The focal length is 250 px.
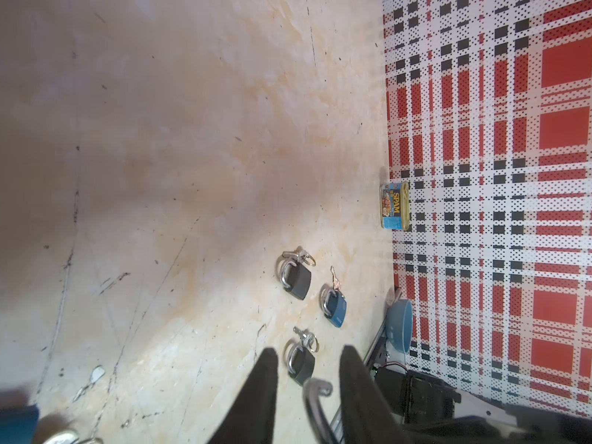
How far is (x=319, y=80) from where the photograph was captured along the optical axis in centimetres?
32.7

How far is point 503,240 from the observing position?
0.565 metres

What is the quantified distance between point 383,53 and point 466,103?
219 mm

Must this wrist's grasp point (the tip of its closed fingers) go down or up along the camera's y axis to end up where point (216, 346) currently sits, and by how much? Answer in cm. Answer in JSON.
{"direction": "down", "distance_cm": 4.1}

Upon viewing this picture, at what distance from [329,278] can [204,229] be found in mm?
213

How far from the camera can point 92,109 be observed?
0.444 ft

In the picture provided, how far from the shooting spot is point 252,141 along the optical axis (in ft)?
0.750

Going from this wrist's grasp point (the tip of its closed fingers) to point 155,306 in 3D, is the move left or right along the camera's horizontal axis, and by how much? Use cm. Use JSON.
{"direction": "left", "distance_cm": 9.2}

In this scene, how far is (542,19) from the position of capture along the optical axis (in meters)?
0.461

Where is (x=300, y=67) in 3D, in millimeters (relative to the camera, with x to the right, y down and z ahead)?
(7, -168, 290)

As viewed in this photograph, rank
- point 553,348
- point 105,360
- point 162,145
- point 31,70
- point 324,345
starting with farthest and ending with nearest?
point 553,348
point 324,345
point 162,145
point 105,360
point 31,70

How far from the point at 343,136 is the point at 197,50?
0.254 meters

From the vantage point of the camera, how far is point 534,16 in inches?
18.35

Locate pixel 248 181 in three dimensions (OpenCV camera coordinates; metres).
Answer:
(-0.042, -0.034, 0.225)

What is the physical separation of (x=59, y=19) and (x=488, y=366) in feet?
3.022

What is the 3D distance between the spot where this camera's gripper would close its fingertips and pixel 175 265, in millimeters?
116

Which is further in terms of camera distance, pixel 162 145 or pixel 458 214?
pixel 458 214

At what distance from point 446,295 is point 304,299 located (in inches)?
21.47

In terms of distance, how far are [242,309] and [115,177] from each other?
0.133 metres

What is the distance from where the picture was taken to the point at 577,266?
0.500 metres

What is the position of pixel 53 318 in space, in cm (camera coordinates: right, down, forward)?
(-11.4, 4.2, 12.5)

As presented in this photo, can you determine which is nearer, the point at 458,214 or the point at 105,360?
the point at 105,360

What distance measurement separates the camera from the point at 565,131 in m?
0.472

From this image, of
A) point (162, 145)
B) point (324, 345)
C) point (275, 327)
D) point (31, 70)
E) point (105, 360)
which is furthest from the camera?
point (324, 345)

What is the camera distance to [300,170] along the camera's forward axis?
29.2cm

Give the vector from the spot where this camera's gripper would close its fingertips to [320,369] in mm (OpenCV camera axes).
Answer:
(30, 134, 240)
